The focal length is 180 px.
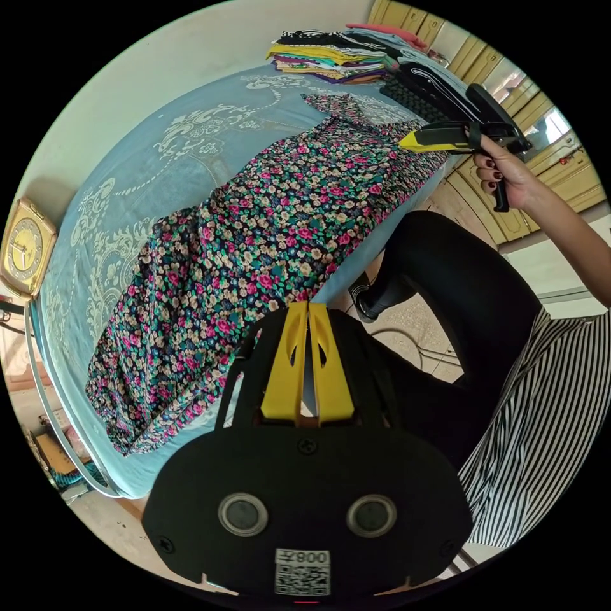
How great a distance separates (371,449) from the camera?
0.045 m

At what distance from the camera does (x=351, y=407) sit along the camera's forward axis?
0.065 m

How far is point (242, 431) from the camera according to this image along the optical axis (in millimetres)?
50

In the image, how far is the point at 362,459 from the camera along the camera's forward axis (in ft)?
0.140

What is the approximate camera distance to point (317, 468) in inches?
1.61

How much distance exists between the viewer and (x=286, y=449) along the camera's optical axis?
4.6cm

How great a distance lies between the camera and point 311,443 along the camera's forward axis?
49 millimetres

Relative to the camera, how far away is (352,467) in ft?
0.134

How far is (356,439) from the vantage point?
4.8cm

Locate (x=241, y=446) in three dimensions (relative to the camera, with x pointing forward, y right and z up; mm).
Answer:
(46, -22, -44)

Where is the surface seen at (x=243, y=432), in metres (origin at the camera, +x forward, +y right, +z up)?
(0.050, -0.022, -0.041)
